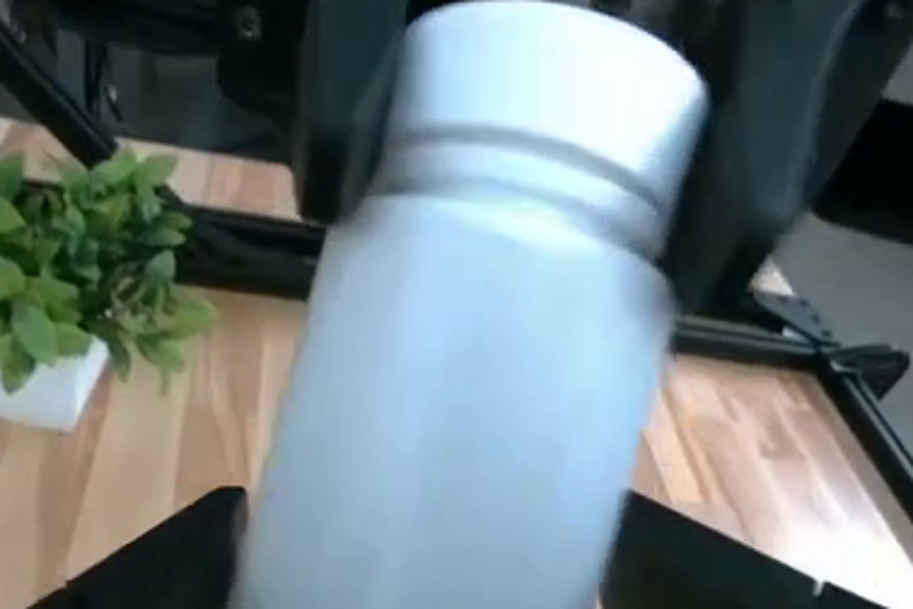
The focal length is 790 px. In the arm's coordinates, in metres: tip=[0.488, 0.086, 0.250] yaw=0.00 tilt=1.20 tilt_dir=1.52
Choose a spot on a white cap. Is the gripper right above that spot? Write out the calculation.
White cap: pixel (530, 68)
Where the gripper would land: (436, 527)
Offset right in the picture ≈ -0.004 m
Offset up in the picture ≈ 0.008 m
Picture right, in the arm's axes = (cos(yaw), sin(yaw)) = (cos(0.00), sin(0.00)) = (1.000, 0.000)
Picture up, in the arm's axes = (-sin(yaw), cos(yaw)) = (0.000, 1.000)
Move = offset right × picture right + offset up × picture up = -0.004 × (1.000, 0.000) + 0.008 × (0.000, 1.000) = (-0.004, 0.008) m
Target = tip + move = (0.488, 0.086) + (-0.004, 0.008) = (0.484, 0.094) m
Distance to move = √((-0.004)² + 0.008²) = 0.009 m
Lined up (within 0.02 m)? 0.009 < 0.02, so yes
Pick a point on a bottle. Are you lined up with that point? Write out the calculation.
Bottle: pixel (472, 390)
Where the gripper would land: (436, 527)
Offset right in the picture ≈ -0.006 m, ignoring height (the point only appears right of the landing spot because of the viewpoint)
Offset up in the picture ≈ -0.012 m, ignoring height (the point only appears above the landing spot because of the viewpoint)
Picture right, in the arm's axes = (cos(yaw), sin(yaw)) = (cos(0.00), sin(0.00)) = (1.000, 0.000)
Picture up, in the arm's axes = (-sin(yaw), cos(yaw)) = (0.000, 1.000)
Move = offset right × picture right + offset up × picture up = -0.006 × (1.000, 0.000) + (-0.012) × (0.000, 1.000) = (-0.006, -0.012) m
Target = tip + move = (0.488, 0.086) + (-0.006, -0.012) = (0.482, 0.074) m
Distance to move = √((-0.006)² + (-0.012)²) = 0.013 m
Lined up (within 0.02 m)? 0.013 < 0.02, so yes
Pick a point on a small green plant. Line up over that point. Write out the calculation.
Small green plant: pixel (15, 267)
Where the gripper would land: (436, 527)
Offset right in the picture ≈ -0.134 m
Offset up in the picture ≈ 0.193 m
Picture right, in the arm's axes = (cos(yaw), sin(yaw)) = (cos(0.00), sin(0.00)) = (1.000, 0.000)
Picture up, in the arm's axes = (-sin(yaw), cos(yaw)) = (0.000, 1.000)
Move = offset right × picture right + offset up × picture up = -0.134 × (1.000, 0.000) + 0.193 × (0.000, 1.000) = (-0.134, 0.193) m
Target = tip + move = (0.488, 0.086) + (-0.134, 0.193) = (0.354, 0.279) m
Distance to move = √((-0.134)² + 0.193²) = 0.235 m
Lined up before the move (within 0.02 m)? 0.235 ≥ 0.02, so no
